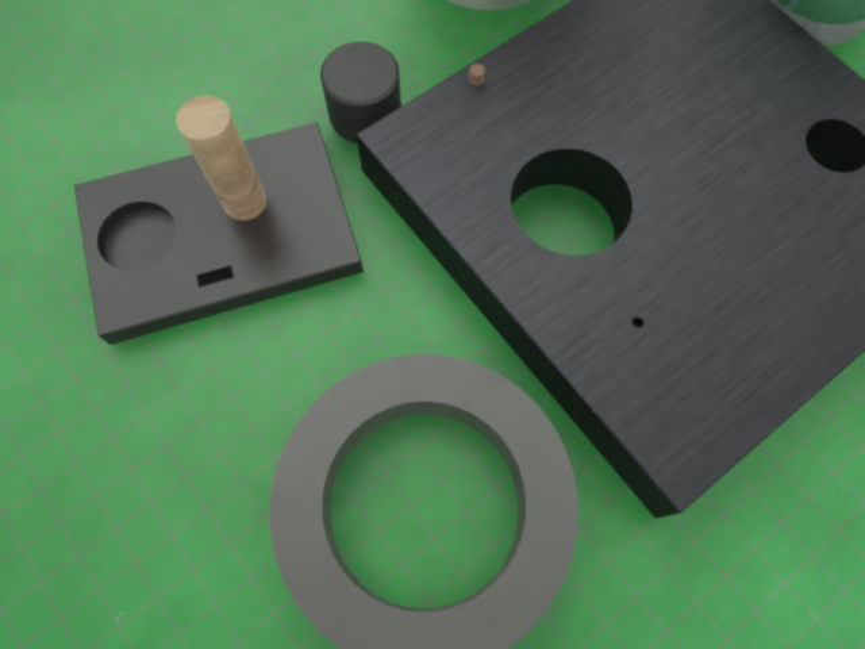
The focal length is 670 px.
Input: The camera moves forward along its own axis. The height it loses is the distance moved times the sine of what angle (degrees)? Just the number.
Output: 70
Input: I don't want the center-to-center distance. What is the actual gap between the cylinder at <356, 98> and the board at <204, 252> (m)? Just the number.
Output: 0.007
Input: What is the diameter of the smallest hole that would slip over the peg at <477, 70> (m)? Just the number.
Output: 0.007
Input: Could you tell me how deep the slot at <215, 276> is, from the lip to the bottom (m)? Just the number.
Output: 0.007
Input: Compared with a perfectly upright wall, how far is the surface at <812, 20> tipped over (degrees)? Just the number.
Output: 1
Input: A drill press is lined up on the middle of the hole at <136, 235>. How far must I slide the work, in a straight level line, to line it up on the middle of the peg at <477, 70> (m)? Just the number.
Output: 0.168
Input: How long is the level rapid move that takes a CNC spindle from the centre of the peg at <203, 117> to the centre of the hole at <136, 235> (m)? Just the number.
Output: 0.050
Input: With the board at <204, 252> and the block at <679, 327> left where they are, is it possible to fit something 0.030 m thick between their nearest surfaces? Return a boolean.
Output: False
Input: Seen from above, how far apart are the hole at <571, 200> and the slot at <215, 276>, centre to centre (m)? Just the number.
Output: 0.157
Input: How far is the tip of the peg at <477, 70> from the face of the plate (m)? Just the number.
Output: 0.006
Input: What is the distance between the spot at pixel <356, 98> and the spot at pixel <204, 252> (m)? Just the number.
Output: 0.096
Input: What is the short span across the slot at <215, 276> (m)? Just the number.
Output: 0.006
